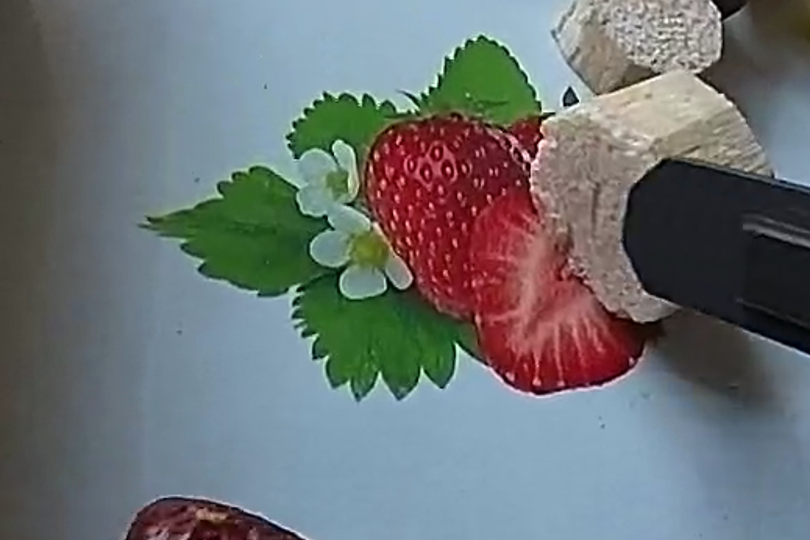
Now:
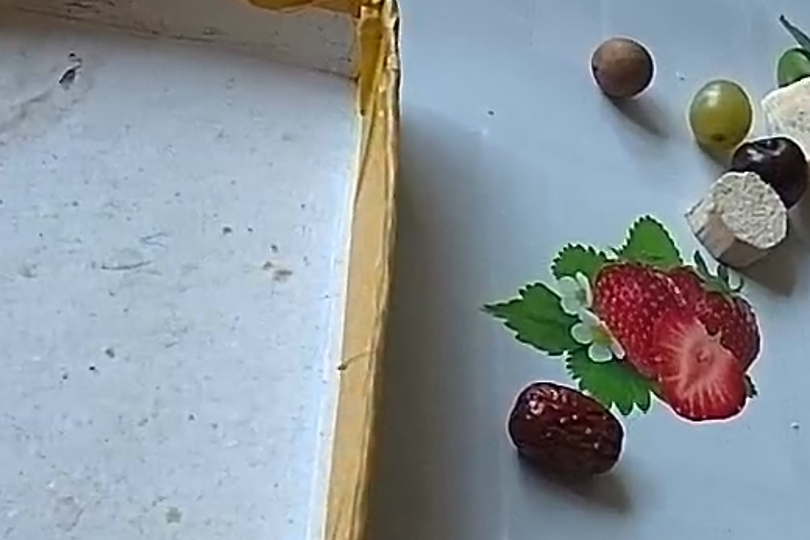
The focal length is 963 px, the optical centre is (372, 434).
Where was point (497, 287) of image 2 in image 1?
[176, 183]
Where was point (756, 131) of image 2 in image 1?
out of view
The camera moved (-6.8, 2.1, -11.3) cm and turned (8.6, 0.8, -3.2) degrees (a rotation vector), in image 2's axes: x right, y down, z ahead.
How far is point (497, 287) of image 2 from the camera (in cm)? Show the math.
In image 1: (176, 183)
Lens distortion: too large to triangulate
Depth by eye: about 26.9 cm
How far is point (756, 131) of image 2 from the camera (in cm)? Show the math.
In image 1: out of view, so can't triangulate
Depth by eye: about 33.4 cm
